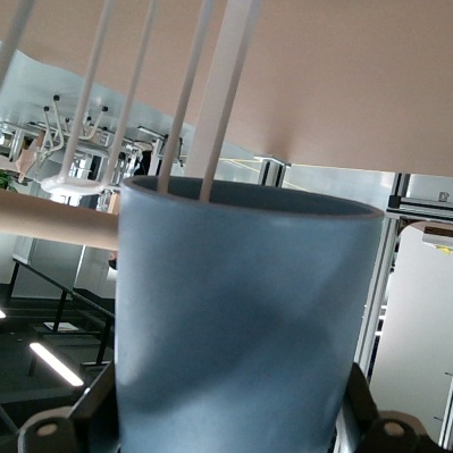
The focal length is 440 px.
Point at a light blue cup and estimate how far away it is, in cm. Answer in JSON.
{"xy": [242, 286], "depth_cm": 9.4}
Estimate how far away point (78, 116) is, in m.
0.20
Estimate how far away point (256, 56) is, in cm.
38.9
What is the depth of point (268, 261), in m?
0.09
